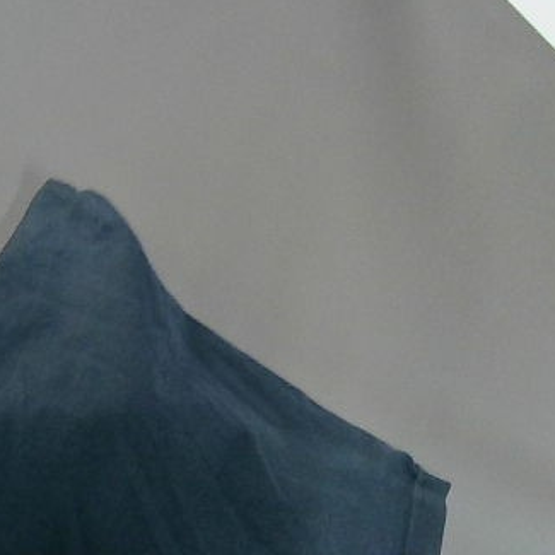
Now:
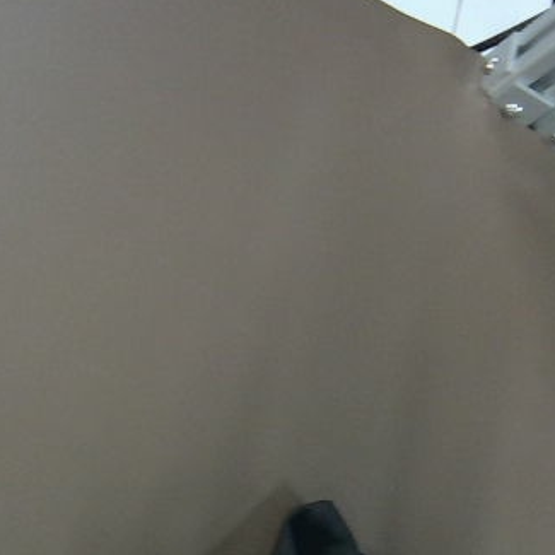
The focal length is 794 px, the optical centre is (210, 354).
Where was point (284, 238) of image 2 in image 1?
out of view
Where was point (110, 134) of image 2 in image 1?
out of view
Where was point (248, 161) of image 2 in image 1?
out of view
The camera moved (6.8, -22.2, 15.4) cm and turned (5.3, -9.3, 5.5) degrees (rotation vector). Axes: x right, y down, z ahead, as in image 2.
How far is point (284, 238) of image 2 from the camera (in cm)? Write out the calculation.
Same point in image 1: out of view, so can't triangulate
Depth by eye ≈ 38.7 cm
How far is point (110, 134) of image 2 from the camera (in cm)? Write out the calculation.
Same point in image 1: out of view, so can't triangulate
Depth by eye ≈ 36.6 cm
